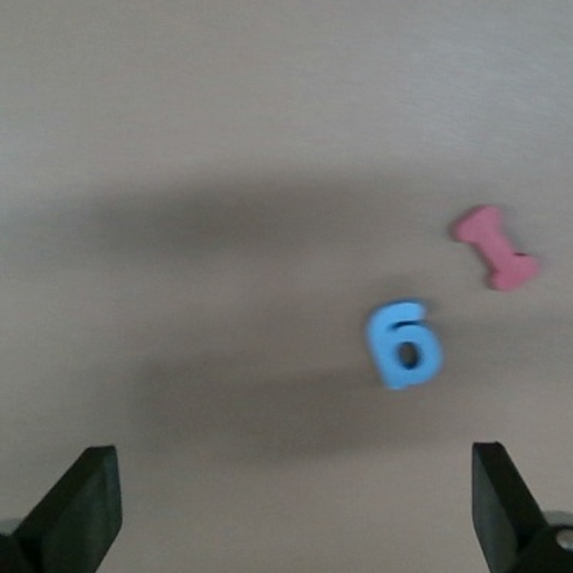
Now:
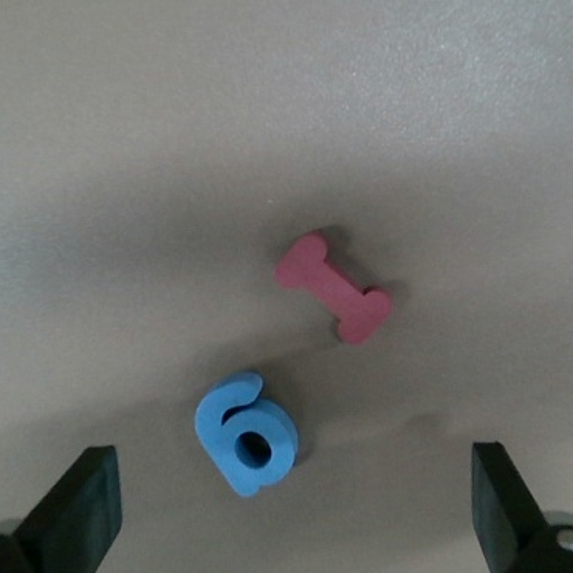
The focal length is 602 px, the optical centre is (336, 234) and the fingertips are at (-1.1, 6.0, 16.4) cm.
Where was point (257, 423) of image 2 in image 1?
[416, 336]
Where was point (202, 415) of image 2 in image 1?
[373, 323]
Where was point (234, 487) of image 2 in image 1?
[387, 380]
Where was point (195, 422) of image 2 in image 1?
[367, 327]
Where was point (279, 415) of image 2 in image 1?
[433, 334]
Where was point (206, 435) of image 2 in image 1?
[373, 338]
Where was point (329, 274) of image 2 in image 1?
[494, 237]
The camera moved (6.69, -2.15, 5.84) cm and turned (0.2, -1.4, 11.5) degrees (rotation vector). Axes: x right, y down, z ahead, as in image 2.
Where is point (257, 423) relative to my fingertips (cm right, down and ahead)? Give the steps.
Same point in image 1: (416, 336)
Lens distortion: small
With the camera's turn undone = (416, 336) rotated by (-0.2, 1.4, -11.5) degrees = (450, 319)
Parallax in x = 450 − 257 = 193 px
Pixels from centre = 450 − 336 = 114 px
Depth = (focal length × move right − pixels from centre × move ahead) / parallax = (602 × 6.69 − 114 × 5.84) / 193 = (4027.38 − 665.76) / 193 = 3361.62 / 193 = 17.4 cm
Right of the camera = (x − centre x) × depth / focal length = (257 − 336) × 17.4 / 602 = -2.3 cm
Down from the camera = (y − centre y) × depth / focal length = (423 − 234) × 17.4 / 602 = 5.5 cm
From the fingertips = (right, down, depth) − fingertips = (-2.3, 5.5, 17.4) − (-1.1, 6.0, 16.4) = (-1.2, -0.5, 1.0) cm
Between the fingers? maybe
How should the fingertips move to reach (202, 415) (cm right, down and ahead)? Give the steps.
Same point in image 1: (373, 323)
Lens distortion: small
With the camera's turn undone = (373, 323) rotated by (-0.2, 1.4, -11.5) degrees = (405, 315)
Parallax in x = 405 − 202 = 203 px
Pixels from centre = 405 − 336 = 69 px
Depth = (focal length × move right − pixels from centre × move ahead) / parallax = (602 × 6.69 − 69 × 5.84) / 203 = (4027.38 − 402.96) / 203 = 3624.42 / 203 = 17.9 cm
Right of the camera = (x − centre x) × depth / focal length = (202 − 336) × 17.9 / 602 = -4.0 cm
Down from the camera = (y − centre y) × depth / focal length = (415 − 234) × 17.9 / 602 = 5.4 cm
From the fingertips = (right, down, depth) − fingertips = (-4.0, 5.4, 17.9) − (-1.1, 6.0, 16.4) = (-2.9, -0.6, 1.5) cm
Between the fingers? no
